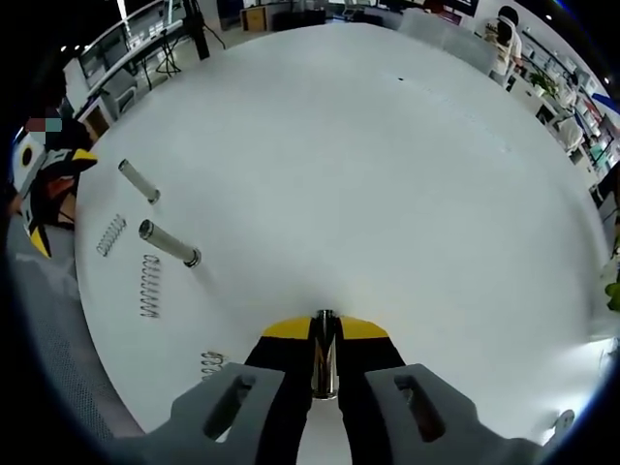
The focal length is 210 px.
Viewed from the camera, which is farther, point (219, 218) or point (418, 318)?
point (219, 218)

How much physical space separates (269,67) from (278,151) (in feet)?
0.81

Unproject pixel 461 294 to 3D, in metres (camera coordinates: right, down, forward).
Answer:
(0.113, 0.051, 0.127)

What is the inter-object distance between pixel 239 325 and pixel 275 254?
0.184ft

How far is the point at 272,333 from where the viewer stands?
0.279ft

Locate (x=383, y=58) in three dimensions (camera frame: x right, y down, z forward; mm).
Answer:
(142, -374, 316)

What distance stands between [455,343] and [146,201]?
1.026ft

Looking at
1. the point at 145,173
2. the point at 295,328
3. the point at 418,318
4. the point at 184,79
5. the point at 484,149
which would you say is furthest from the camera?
the point at 184,79

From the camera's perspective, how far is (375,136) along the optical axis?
0.635 feet

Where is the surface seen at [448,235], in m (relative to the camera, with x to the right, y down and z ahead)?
(0.109, 0.005, 0.148)

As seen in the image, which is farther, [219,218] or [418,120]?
[418,120]

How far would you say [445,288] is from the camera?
13.0cm

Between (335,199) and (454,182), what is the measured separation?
128 millimetres

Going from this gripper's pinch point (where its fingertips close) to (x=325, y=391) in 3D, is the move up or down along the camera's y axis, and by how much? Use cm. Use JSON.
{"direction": "down", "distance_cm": 3.5}

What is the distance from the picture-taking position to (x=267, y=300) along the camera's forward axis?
0.13 m

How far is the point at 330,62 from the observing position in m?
0.29

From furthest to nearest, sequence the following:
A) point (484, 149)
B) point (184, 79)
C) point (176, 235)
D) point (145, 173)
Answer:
point (184, 79), point (484, 149), point (145, 173), point (176, 235)

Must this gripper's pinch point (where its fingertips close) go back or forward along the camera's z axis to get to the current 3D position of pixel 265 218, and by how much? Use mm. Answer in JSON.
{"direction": "forward", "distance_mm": 28}

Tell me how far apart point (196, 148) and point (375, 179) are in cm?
19.4

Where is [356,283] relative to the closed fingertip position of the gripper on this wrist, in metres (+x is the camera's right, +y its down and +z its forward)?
(0.022, -0.026, 0.008)

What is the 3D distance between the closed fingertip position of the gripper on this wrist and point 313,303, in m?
0.01

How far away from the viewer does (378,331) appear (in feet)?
0.28

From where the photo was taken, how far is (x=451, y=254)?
14.1 cm

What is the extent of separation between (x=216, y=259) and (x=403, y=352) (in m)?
0.15

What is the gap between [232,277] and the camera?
0.439 ft

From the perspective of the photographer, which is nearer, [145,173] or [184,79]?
[145,173]

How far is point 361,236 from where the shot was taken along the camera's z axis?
0.15 meters
